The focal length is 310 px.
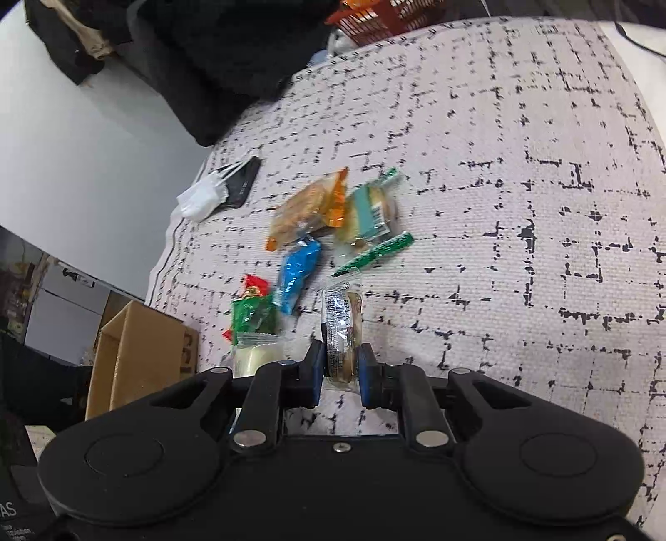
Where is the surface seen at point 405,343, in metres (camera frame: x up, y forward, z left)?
(-0.041, 0.178, -0.037)

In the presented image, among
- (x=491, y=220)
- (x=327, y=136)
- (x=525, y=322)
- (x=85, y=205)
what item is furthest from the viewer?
(x=85, y=205)

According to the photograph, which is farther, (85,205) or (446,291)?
(85,205)

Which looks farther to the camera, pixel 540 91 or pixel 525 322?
pixel 540 91

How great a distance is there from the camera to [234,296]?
0.32 m

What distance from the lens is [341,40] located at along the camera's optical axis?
0.40 meters

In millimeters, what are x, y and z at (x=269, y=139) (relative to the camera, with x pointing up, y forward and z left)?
(188, 398, 101)

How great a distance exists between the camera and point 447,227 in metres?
0.19

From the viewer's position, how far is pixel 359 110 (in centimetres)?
30.7

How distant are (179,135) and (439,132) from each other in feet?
4.91

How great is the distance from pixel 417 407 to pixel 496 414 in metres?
0.02

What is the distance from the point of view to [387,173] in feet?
0.78

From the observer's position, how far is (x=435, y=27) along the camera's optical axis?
280 mm

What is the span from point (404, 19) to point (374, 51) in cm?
7.8

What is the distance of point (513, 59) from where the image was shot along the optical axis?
200mm

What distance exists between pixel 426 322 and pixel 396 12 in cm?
40.2

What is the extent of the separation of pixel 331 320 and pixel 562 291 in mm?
123

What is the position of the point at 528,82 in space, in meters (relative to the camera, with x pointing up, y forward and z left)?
(0.158, 0.185, -0.153)

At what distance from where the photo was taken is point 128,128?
3.510 feet

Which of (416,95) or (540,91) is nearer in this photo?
(540,91)

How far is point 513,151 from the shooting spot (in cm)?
17.9

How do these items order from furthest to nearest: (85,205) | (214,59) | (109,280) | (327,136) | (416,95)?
1. (109,280)
2. (85,205)
3. (214,59)
4. (327,136)
5. (416,95)
